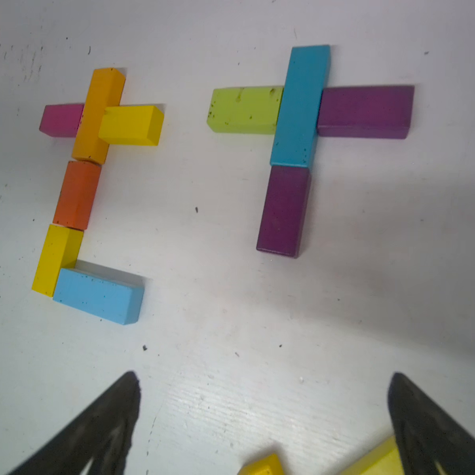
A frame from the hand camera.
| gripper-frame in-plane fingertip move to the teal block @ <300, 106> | right 3 centimeters; up 8 centimeters |
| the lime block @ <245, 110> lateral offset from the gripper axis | left 1 centimeter |
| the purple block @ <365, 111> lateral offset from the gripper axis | right 7 centimeters |
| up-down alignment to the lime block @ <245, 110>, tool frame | up 8 centimeters |
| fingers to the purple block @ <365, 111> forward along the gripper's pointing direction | 13 centimeters |
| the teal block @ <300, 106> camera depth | 20 centimeters |
